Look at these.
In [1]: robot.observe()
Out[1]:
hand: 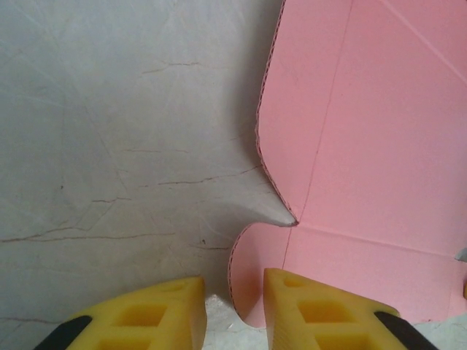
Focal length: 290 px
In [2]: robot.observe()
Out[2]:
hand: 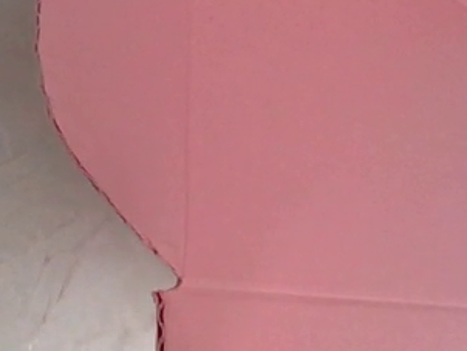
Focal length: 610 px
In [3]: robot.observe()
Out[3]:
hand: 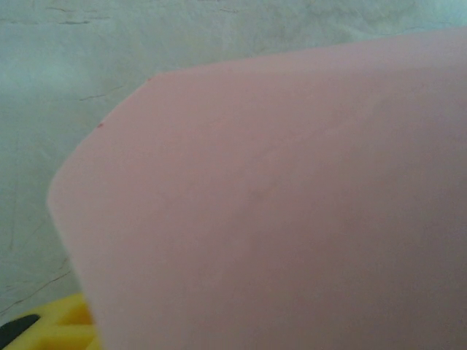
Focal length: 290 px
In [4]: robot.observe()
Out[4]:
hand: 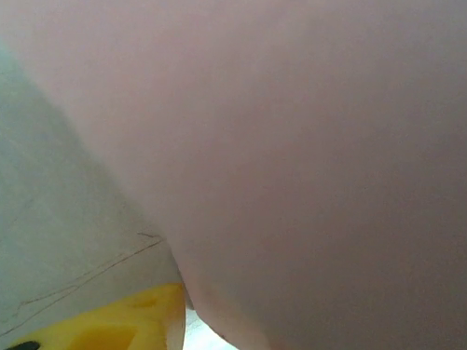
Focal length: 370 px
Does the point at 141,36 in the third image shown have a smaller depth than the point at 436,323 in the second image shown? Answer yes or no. Yes.
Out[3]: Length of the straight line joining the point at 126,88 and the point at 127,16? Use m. 0.029 meters.
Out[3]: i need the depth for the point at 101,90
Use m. 0.107 meters.
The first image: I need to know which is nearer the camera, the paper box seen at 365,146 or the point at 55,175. The point at 55,175.
